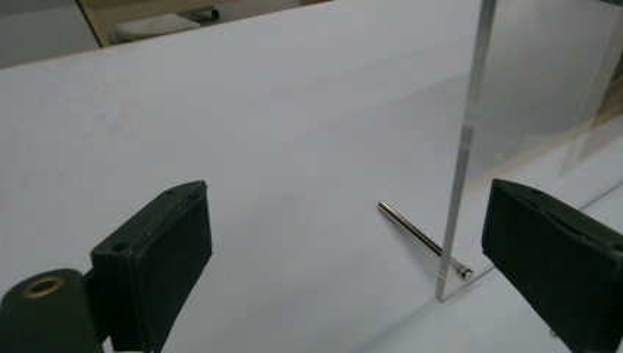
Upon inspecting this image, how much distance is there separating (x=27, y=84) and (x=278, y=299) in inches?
14.44

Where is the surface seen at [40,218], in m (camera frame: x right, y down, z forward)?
(-0.183, 0.028, 0.213)

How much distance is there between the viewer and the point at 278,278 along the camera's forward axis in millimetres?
180

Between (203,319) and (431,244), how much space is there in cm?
13.4

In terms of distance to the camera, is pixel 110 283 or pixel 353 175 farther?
pixel 353 175

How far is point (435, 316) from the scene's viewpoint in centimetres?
16.3

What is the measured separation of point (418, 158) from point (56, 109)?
1.096ft

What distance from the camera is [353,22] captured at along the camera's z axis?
0.43 meters

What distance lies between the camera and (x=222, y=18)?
192.6 centimetres

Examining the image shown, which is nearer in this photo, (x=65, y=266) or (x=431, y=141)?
(x=65, y=266)

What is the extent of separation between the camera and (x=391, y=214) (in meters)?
0.21

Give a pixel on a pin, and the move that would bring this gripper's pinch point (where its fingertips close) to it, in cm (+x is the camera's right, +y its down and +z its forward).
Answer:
[422, 239], offset (5.8, 3.0, 7.9)

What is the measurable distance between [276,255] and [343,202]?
0.06 meters

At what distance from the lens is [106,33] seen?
3.928ft

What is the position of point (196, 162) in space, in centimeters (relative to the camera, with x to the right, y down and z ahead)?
(-8.9, -1.1, 24.7)

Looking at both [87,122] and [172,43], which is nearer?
[87,122]

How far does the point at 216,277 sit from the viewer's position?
182 mm

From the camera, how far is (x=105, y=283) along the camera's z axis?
0.199 ft
